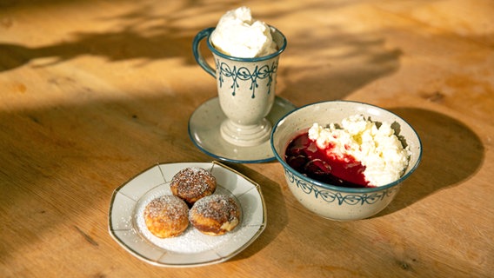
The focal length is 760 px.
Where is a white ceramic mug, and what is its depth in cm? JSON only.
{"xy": [243, 89], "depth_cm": 84.9}
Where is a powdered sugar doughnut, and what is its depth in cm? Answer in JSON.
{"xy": [215, 215], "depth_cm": 73.7}
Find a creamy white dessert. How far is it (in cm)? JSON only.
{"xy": [365, 147], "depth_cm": 78.3}
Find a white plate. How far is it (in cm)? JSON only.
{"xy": [190, 238], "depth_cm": 74.8}
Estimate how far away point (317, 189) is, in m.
0.748
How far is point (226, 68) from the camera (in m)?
0.836
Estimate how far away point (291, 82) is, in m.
1.005
